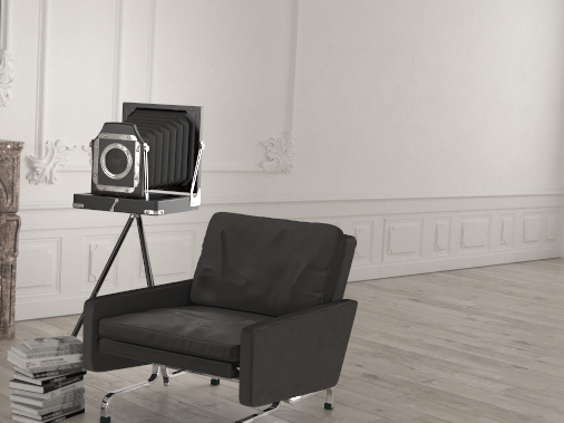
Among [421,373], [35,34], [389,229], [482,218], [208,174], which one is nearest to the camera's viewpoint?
[421,373]

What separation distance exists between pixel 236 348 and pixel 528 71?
742cm

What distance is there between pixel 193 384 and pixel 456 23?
5.63 meters

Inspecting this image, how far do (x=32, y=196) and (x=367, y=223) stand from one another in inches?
134

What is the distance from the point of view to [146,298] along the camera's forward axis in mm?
5018

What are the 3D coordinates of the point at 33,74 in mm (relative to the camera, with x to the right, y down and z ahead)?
(-1659, -924, 6790)

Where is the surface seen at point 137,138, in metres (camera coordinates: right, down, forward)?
(-0.76, -0.38, 5.28)

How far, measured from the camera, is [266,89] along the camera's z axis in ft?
26.9

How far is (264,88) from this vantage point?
26.8 ft

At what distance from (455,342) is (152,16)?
324 centimetres

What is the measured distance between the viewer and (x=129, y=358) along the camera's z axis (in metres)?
4.96

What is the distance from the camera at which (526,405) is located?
5303 millimetres

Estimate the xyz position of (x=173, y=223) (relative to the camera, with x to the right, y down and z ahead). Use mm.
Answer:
(-828, 93, 7678)

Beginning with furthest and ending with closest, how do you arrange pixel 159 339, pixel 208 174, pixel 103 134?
1. pixel 208 174
2. pixel 103 134
3. pixel 159 339

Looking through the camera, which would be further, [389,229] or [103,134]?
[389,229]

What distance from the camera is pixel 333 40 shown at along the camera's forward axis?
28.4 feet

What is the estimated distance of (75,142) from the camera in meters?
7.05

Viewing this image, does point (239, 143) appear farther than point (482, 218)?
No

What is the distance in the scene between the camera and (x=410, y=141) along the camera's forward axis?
951 cm

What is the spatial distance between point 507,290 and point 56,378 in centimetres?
533

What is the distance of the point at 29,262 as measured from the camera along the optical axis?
22.6 feet

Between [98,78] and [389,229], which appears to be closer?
[98,78]

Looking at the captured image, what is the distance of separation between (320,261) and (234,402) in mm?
894
